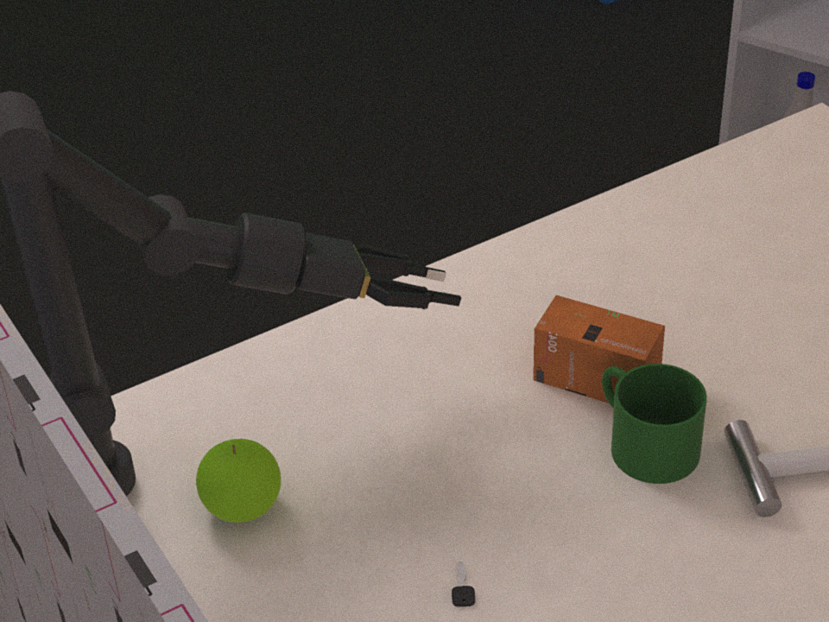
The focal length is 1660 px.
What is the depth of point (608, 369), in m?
1.708
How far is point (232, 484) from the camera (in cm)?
160.1
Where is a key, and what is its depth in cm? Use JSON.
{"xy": [462, 589], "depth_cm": 157.3}
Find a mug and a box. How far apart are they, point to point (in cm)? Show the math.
Mug: pixel (660, 405), depth ~ 172.2 cm
Box: pixel (591, 345), depth ~ 172.1 cm
Difference in the image plane ~ 9.5 cm
Depth difference = 172.2 - 172.1 = 0.1 cm
Total distance = sqrt(difference in the image plane**2 + depth difference**2) = sqrt(9.5**2 + 0.1**2) = 9.5 cm
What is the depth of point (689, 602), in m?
1.558
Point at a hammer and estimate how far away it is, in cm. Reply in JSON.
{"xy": [768, 466], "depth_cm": 165.6}
